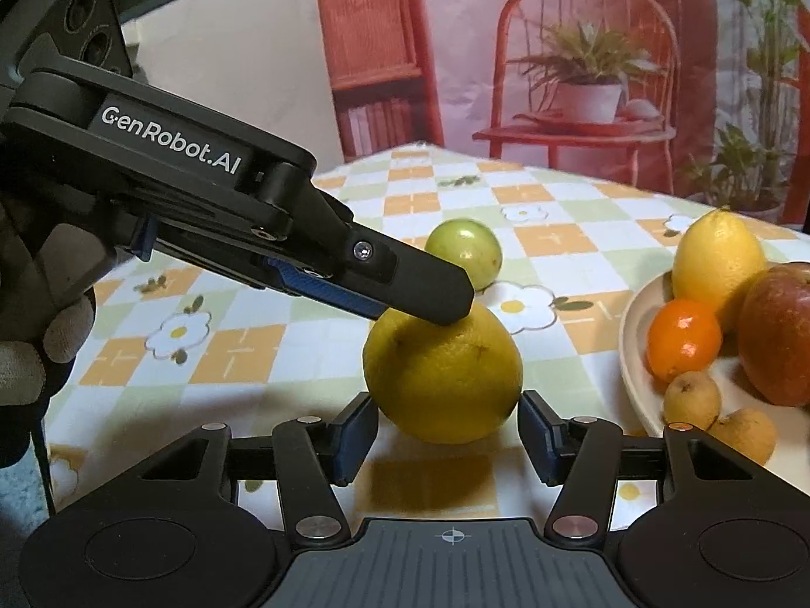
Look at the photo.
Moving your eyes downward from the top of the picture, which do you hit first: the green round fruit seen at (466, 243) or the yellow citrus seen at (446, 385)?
the green round fruit

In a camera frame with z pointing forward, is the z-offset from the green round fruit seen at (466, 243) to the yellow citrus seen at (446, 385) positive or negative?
negative

